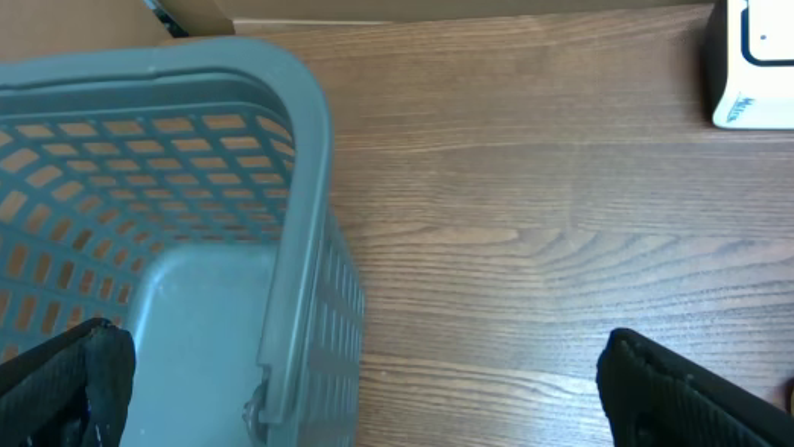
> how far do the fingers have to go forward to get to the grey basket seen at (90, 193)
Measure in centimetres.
27.4
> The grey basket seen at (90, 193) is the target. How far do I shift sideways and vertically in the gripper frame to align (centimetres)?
left by 21.6; down by 11.4
